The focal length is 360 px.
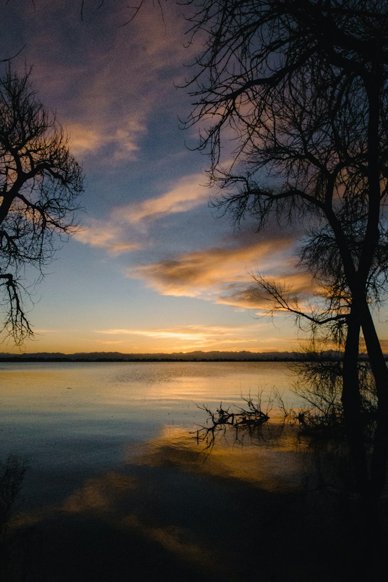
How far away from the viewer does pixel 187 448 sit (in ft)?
24.8

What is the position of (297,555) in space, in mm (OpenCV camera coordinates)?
(977, 2493, 3299)

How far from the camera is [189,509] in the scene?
14.3 feet

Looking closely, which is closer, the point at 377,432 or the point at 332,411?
the point at 377,432

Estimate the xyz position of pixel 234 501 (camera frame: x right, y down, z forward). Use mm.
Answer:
(536, 2790, 4659)

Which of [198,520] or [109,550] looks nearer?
[109,550]

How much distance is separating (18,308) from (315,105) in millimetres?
9977

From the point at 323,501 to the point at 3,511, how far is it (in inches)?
160

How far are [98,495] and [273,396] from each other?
14.4 m

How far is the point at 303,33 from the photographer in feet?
8.87

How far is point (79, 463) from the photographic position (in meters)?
6.29

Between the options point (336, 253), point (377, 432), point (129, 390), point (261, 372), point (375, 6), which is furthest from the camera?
point (261, 372)

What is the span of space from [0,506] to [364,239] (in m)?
7.79

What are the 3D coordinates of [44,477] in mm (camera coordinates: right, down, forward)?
(-2367, 2955, 5441)

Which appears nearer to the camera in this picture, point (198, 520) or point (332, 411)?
point (198, 520)

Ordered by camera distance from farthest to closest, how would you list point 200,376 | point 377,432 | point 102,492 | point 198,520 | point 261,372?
1. point 261,372
2. point 200,376
3. point 377,432
4. point 102,492
5. point 198,520

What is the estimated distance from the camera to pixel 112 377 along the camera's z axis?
39.2 meters

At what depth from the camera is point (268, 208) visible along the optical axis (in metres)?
12.1

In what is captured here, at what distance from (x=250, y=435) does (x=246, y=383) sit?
20.0 meters

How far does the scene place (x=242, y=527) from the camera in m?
3.89

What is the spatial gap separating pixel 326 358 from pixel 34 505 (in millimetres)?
10072

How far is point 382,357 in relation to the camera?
10.9 metres

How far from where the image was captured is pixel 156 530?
3.78 m
